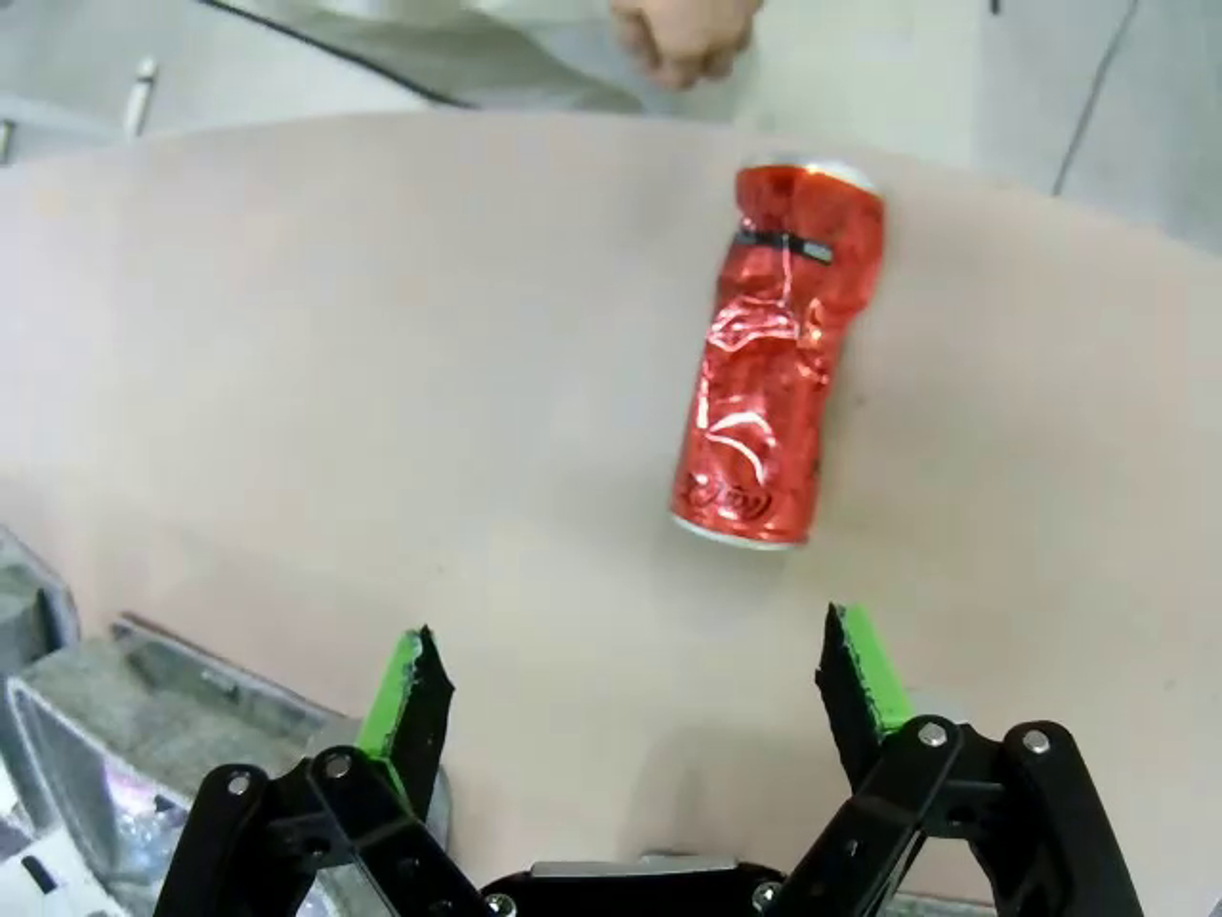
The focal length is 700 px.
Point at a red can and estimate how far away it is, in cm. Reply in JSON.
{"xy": [778, 383], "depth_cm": 20.9}
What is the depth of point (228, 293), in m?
0.327
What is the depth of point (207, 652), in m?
0.378
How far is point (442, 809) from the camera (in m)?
0.335
